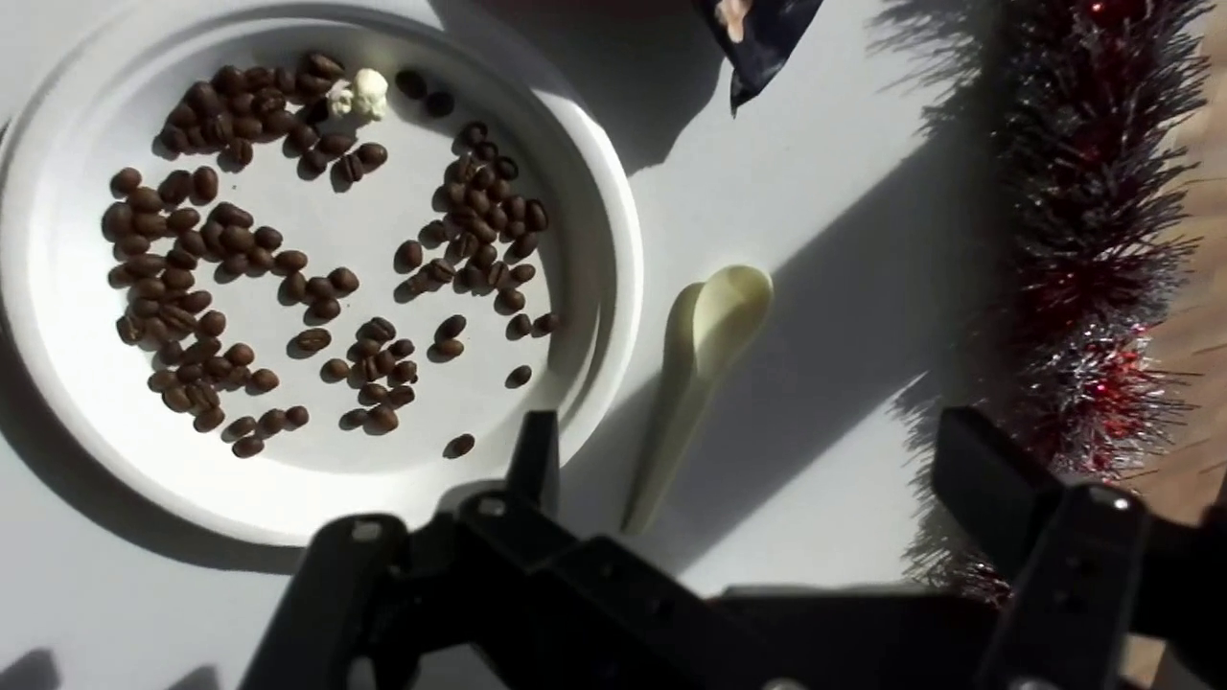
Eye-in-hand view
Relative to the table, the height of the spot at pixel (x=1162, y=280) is 46 mm.
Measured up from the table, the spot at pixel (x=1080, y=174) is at 27 mm.
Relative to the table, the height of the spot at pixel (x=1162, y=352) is 34 mm.
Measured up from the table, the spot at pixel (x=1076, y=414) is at 29 mm.
